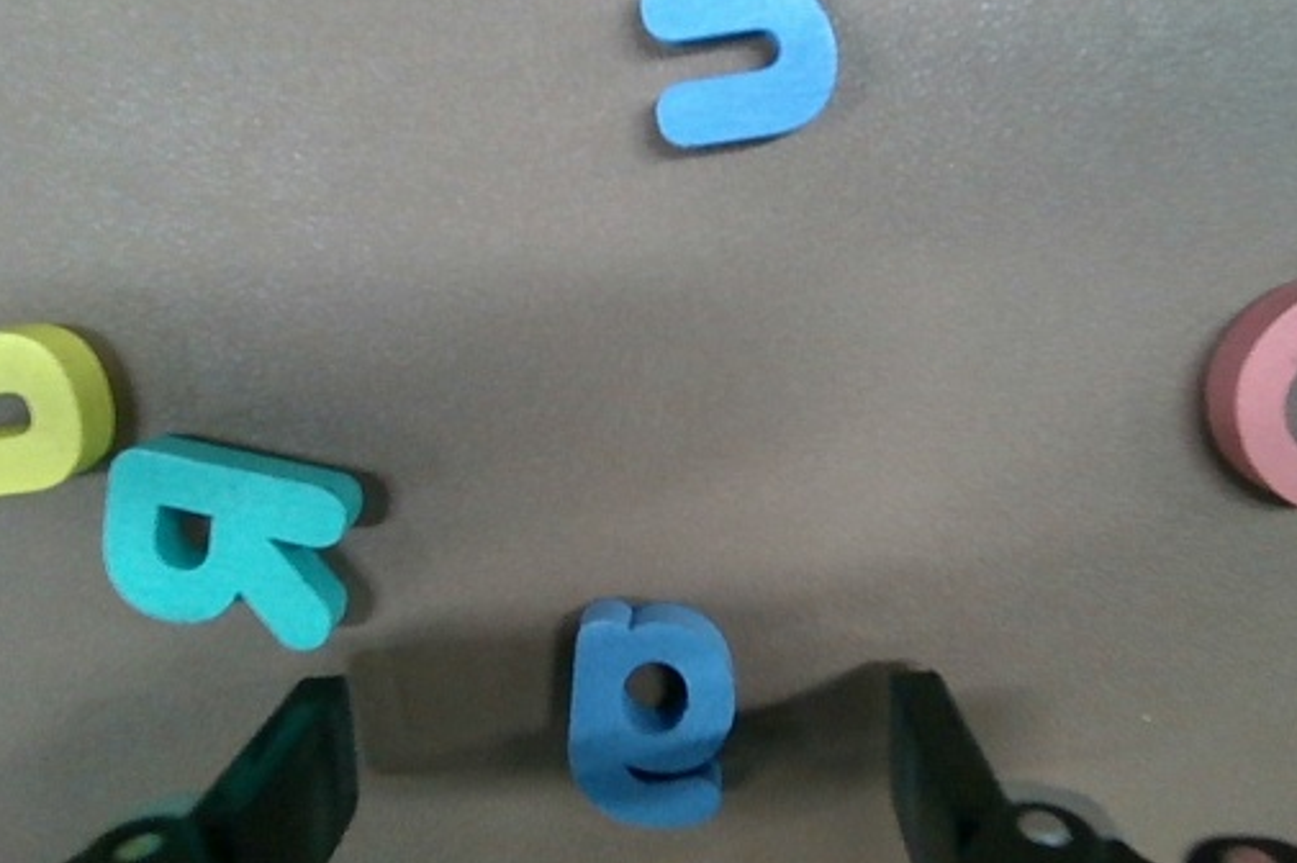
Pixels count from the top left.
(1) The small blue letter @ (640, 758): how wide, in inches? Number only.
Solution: 1.0
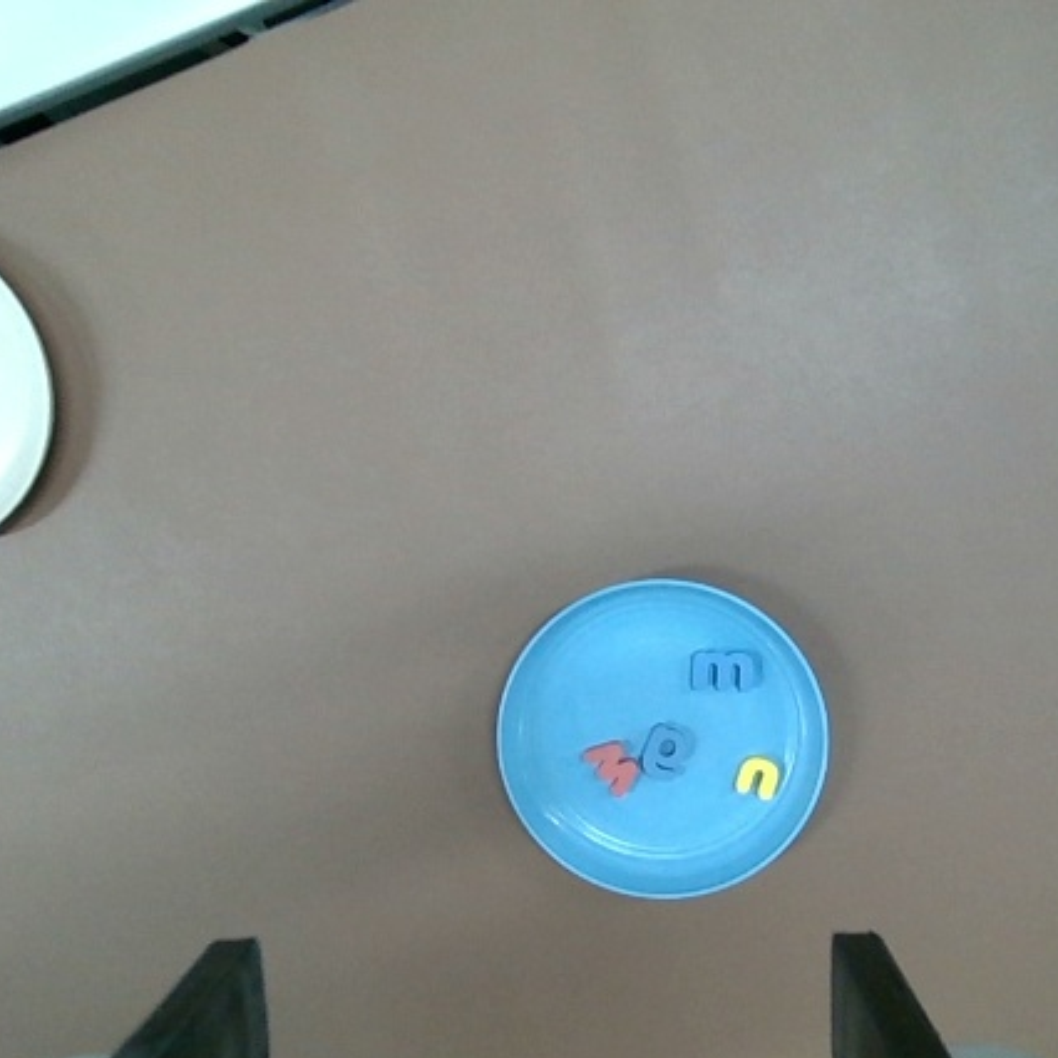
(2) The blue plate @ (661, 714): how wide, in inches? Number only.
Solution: 7.8
